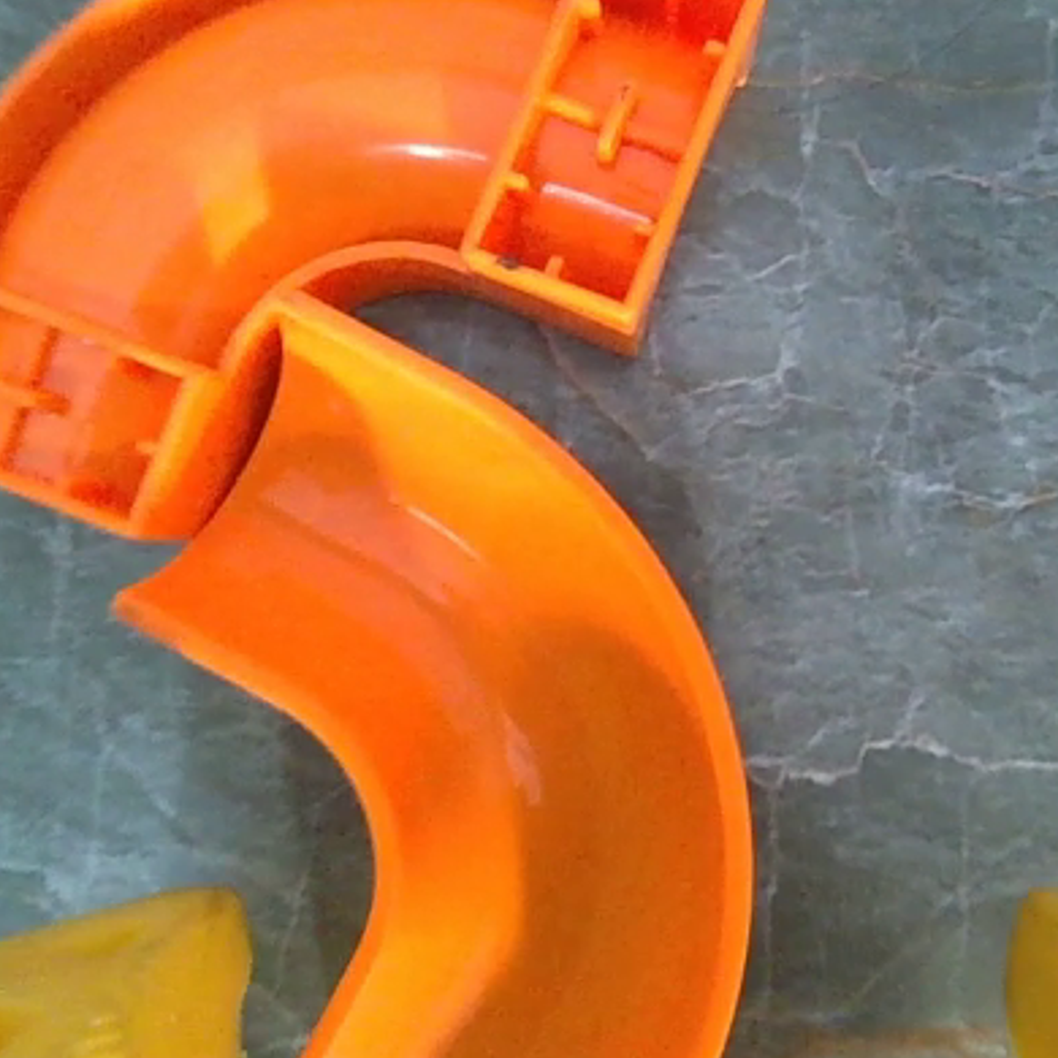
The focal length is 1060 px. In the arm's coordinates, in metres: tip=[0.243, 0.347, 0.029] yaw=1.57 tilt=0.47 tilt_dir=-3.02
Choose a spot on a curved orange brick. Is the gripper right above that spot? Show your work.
Curved orange brick: pixel (467, 769)
Spot straight below the gripper: (631, 940)
Error right in the picture ≈ -0.015 m
Error up in the picture ≈ 0.015 m
Picture right, in the arm's axes = (cos(yaw), sin(yaw)) = (cos(1.57), sin(1.57)) = (0.001, 1.000)
Picture up, in the arm's axes = (-sin(yaw), cos(yaw)) = (-1.000, 0.001)
Move = error right · picture right + error up · picture up = -0.015 · (0.001, 1.000) + 0.015 · (-1.000, 0.001) = (-0.015, -0.015) m
Goal = tip + move = (0.243, 0.347) + (-0.015, -0.015) = (0.228, 0.332) m
Distance to move = √((-0.015)² + (-0.015)²) = 0.021 m
Lined up (within 0.02 m)? 0.021 ≥ 0.02, so no
